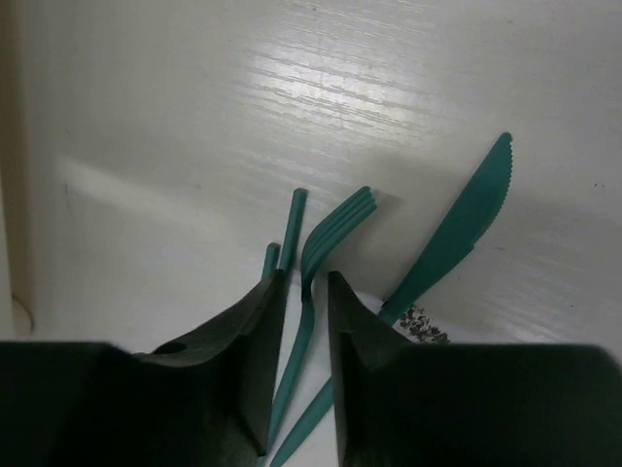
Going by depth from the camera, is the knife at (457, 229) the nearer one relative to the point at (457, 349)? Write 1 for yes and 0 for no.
0
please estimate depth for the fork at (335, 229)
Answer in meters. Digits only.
0.143
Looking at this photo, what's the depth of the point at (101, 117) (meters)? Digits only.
0.163
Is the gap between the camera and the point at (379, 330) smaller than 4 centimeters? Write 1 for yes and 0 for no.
0
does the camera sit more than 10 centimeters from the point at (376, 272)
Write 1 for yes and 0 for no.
1
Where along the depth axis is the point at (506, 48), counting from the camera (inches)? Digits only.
4.3
